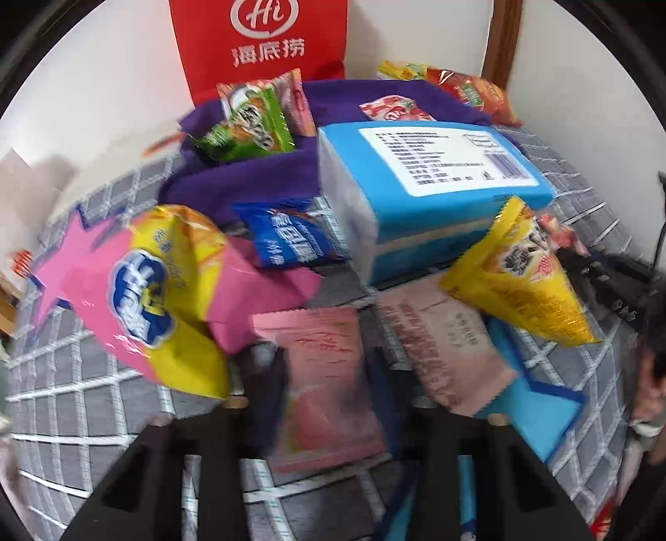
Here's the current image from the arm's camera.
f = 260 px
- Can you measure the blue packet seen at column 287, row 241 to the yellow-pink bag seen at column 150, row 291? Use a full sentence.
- Taking depth into account, the blue packet seen at column 287, row 241 and the yellow-pink bag seen at column 150, row 291 are 7.2cm apart.
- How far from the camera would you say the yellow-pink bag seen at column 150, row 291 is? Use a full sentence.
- The estimated depth of the yellow-pink bag seen at column 150, row 291 from the camera is 7.9cm.
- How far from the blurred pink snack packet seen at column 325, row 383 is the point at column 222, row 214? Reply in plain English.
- Straight-line distance, the point at column 222, row 214 to the blurred pink snack packet seen at column 325, row 383: 13.0cm.
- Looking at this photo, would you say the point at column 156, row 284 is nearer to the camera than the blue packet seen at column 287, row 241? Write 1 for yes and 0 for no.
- 1
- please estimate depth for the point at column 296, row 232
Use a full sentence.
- The point at column 296, row 232 sits 13.3cm from the camera.
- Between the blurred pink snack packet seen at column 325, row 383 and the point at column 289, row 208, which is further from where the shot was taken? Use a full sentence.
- Ranking the point at column 289, row 208 and the blurred pink snack packet seen at column 325, row 383 by depth, the farther comes out as the point at column 289, row 208.
